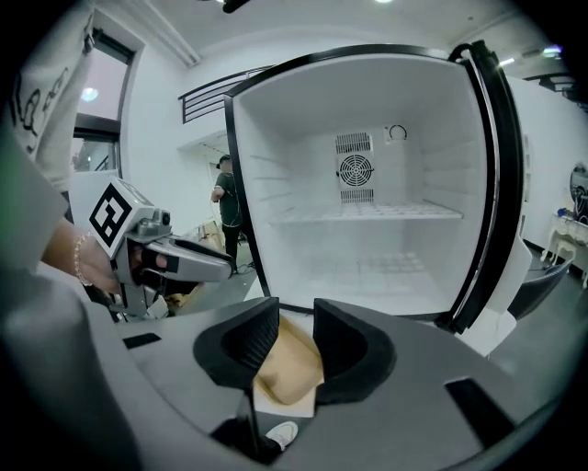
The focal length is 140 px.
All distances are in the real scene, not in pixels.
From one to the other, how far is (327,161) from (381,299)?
0.352 m

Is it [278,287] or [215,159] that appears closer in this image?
[278,287]

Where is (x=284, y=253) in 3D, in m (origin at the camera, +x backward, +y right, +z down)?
(-0.331, -0.025, 0.051)

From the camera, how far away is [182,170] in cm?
235.5

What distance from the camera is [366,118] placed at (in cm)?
26.6

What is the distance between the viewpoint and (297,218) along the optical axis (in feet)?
0.859

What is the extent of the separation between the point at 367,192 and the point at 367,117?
194 millimetres

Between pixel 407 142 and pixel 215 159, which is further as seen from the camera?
pixel 215 159

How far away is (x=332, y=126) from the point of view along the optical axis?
30.3 centimetres

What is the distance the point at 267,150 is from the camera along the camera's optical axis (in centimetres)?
26.5

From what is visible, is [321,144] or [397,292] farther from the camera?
[321,144]

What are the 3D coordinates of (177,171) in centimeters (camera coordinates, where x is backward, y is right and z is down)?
(-223.2, -240.3, -124.7)

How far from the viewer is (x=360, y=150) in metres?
0.307

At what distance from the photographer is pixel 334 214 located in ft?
0.808

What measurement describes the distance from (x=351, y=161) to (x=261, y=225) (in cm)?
27.1

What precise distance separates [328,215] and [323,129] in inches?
9.79

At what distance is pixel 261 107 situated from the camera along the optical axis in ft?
0.666

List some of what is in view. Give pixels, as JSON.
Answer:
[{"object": "container", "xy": [288, 369]}, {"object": "fridge door", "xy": [501, 185]}]
